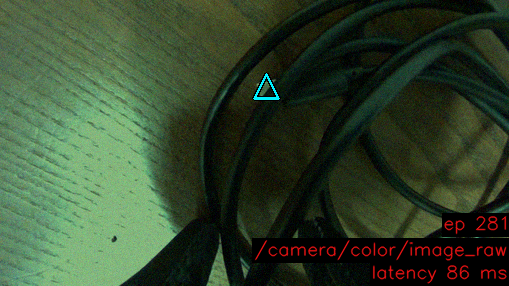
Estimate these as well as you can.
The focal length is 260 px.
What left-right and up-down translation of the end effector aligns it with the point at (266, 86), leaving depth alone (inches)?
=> right 0.2 inches and up 2.0 inches
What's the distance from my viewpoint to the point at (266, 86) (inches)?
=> 3.3 inches
